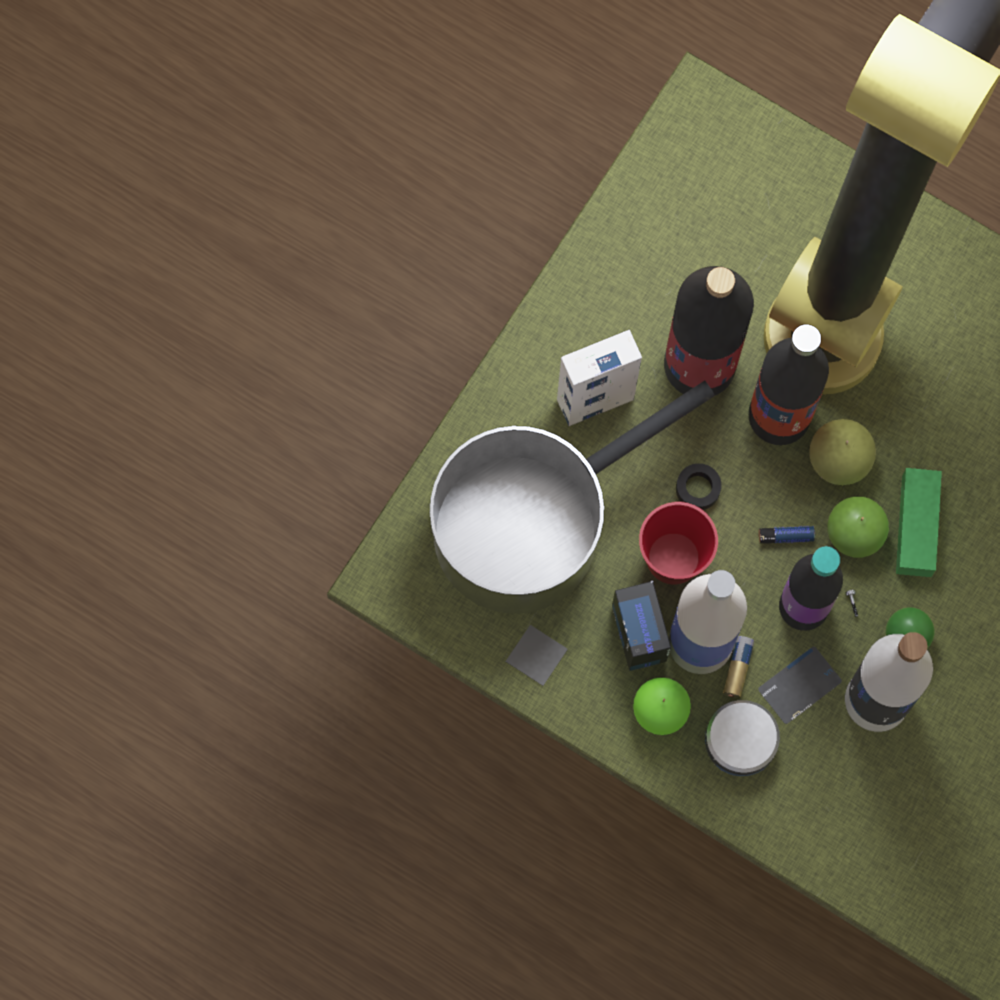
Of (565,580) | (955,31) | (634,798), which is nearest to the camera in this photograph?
(955,31)

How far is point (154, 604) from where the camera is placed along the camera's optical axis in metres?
4.299

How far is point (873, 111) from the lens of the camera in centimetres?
309.0

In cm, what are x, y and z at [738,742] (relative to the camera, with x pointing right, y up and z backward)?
(27.6, -28.1, -358.5)

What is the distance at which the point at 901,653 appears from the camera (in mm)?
3345

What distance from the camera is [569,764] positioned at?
167.27 inches

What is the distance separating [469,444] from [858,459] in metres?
0.460

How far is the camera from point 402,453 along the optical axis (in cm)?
435.9

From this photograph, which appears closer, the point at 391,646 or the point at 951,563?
the point at 951,563

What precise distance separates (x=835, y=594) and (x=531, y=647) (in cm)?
37.2

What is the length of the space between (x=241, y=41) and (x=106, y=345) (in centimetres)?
50.0

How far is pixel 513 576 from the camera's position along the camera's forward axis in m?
3.664

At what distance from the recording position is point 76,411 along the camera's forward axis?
436.9 centimetres

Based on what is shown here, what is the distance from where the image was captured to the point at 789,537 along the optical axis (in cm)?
366.7

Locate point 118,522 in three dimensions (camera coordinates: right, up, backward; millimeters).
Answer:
(-534, -31, -4329)

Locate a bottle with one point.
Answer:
(811, 589)

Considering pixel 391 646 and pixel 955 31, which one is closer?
pixel 955 31

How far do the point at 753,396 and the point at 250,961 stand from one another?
110.8 centimetres
